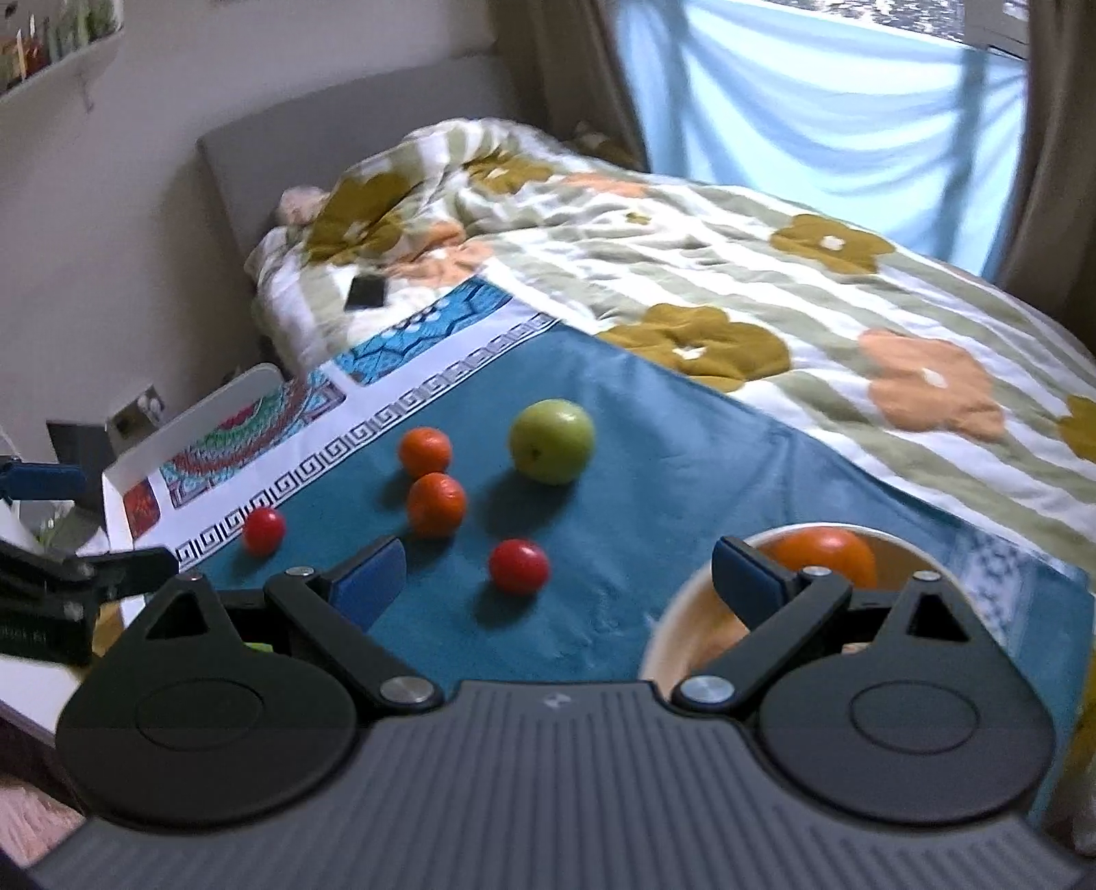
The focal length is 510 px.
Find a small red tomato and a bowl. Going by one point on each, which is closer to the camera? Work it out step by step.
Small red tomato: at (519, 567), depth ≈ 26.4 cm
Bowl: at (698, 628), depth ≈ 23.1 cm
Comparison: 23.1 < 26.4
Closer: bowl
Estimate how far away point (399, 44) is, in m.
1.230
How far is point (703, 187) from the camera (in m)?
1.191
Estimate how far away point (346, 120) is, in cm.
117.4
